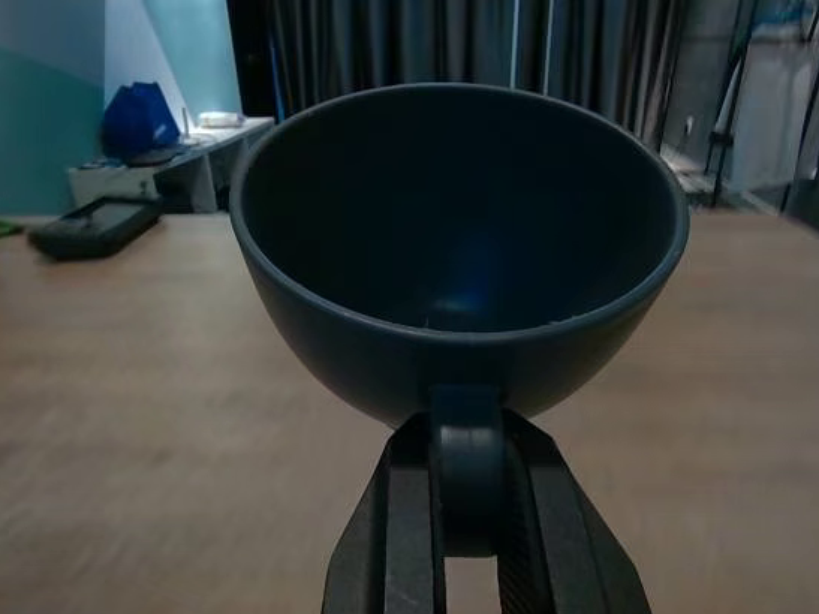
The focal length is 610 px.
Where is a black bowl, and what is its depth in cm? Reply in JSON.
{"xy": [437, 232], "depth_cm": 17.4}
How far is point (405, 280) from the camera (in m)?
0.179
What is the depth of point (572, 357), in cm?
10.4
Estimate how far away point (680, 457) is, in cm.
33.3
